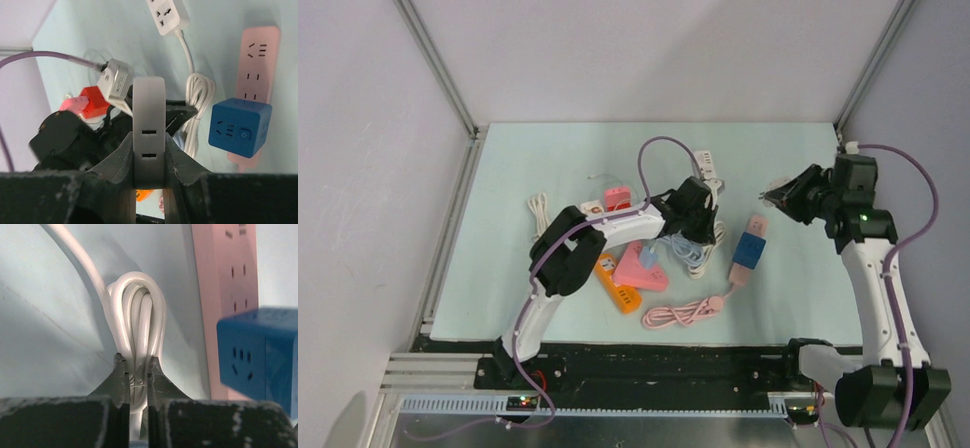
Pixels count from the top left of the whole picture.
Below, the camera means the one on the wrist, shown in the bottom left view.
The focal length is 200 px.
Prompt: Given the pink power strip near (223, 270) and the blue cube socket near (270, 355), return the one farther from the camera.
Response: the pink power strip

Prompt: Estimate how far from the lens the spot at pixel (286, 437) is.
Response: 30 millimeters

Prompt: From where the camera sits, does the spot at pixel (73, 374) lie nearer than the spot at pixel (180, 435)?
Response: no

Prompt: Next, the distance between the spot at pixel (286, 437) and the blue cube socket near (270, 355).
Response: 109 millimeters

